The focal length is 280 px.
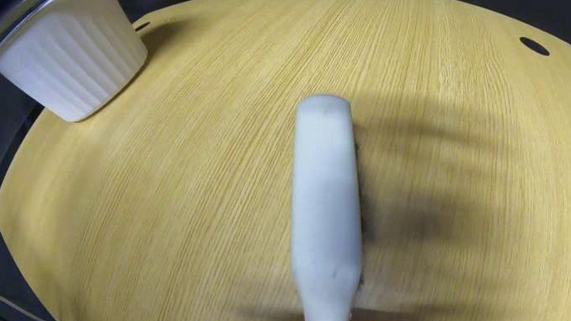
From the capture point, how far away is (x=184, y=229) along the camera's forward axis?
0.17 m

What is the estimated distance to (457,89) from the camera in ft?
0.62

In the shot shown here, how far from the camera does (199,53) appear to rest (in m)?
0.29

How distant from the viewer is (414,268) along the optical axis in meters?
0.13

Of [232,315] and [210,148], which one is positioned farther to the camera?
[210,148]

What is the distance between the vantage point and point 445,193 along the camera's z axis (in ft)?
0.48

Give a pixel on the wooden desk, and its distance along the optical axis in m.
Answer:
(181,222), 0.175 m

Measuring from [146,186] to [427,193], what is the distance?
0.21 m

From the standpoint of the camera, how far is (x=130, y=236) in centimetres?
18.2

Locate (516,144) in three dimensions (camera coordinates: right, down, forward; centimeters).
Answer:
(17.3, -2.5, 15.2)

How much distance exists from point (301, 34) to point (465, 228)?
0.854ft

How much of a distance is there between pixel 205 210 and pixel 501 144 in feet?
0.73

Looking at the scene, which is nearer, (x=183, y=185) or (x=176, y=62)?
(x=183, y=185)

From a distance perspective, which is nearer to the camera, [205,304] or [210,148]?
[205,304]

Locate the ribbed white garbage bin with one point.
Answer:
[67,61]

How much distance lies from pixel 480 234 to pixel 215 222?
6.68 inches

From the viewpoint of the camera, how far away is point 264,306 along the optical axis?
13.5 centimetres

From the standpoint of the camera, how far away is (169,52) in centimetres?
31.7

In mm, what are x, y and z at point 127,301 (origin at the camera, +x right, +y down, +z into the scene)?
(-127, 112, 155)
